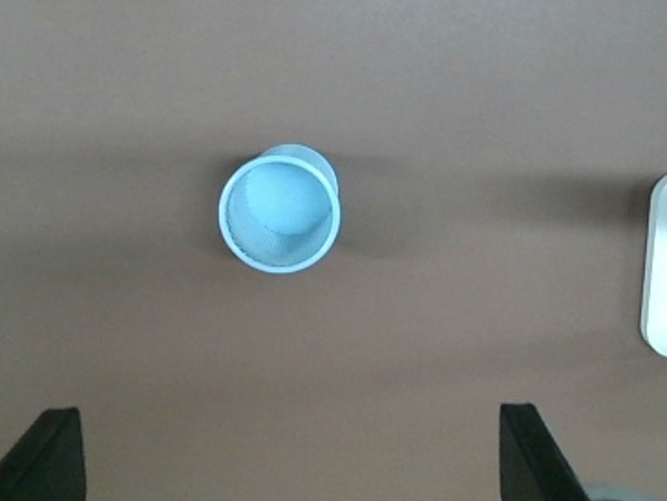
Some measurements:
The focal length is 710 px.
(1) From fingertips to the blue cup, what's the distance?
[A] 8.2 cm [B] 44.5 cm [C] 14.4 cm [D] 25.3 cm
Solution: [B]
